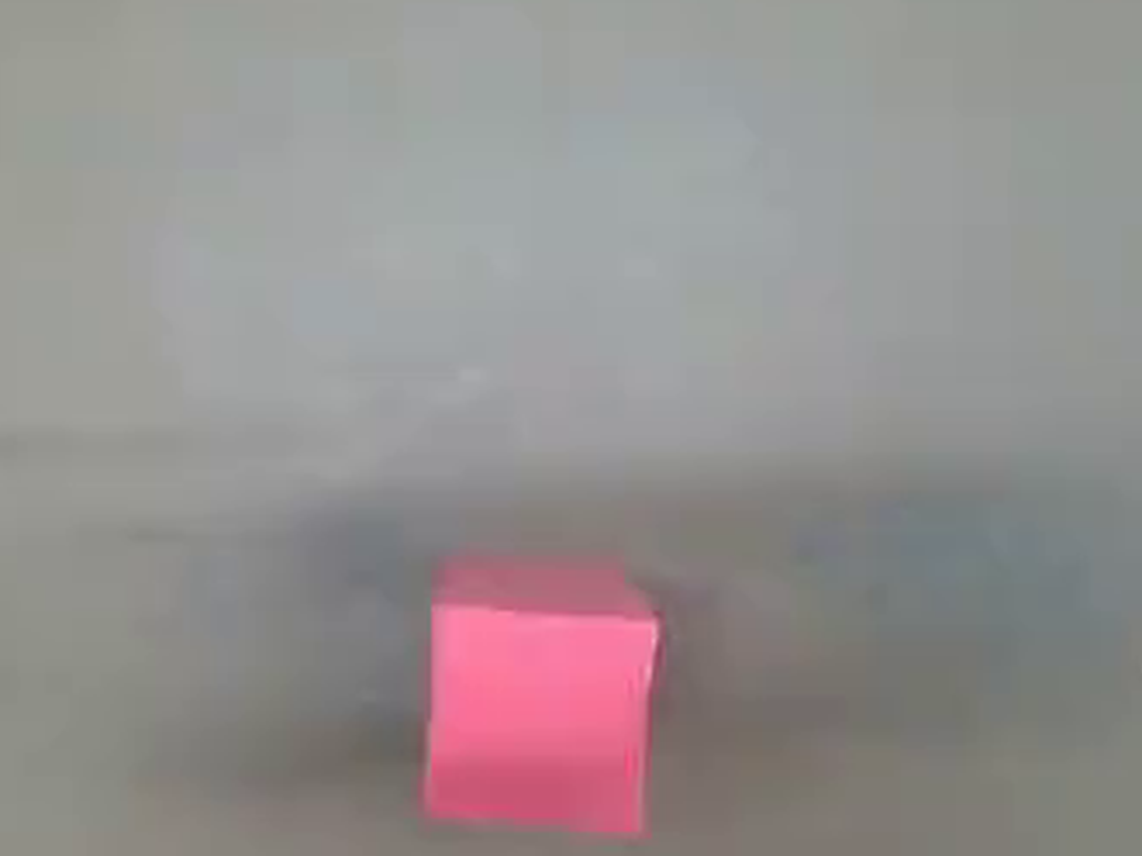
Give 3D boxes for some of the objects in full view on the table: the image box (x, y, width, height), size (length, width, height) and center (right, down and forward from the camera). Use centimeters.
pink cube: [424, 559, 235, 276]; [6.3, 5.9, 12.6]; [-1.1, 7.5, 41.4] cm

